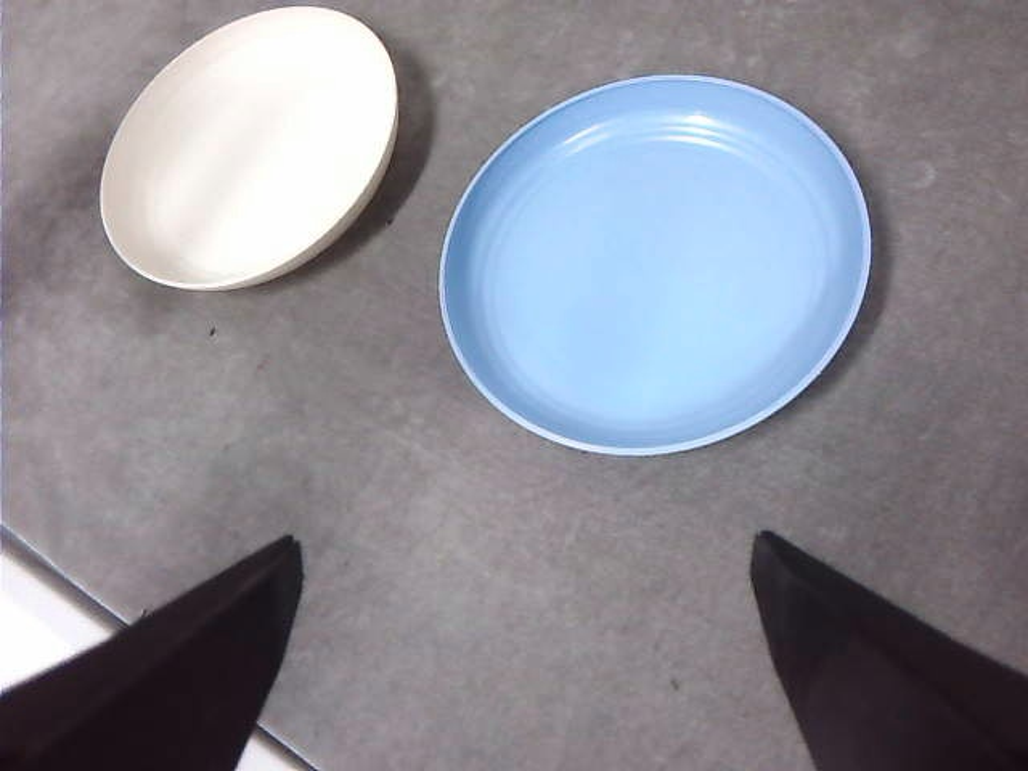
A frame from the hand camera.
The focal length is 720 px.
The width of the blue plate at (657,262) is 7.8 in.
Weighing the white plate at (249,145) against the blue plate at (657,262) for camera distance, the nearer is the blue plate.
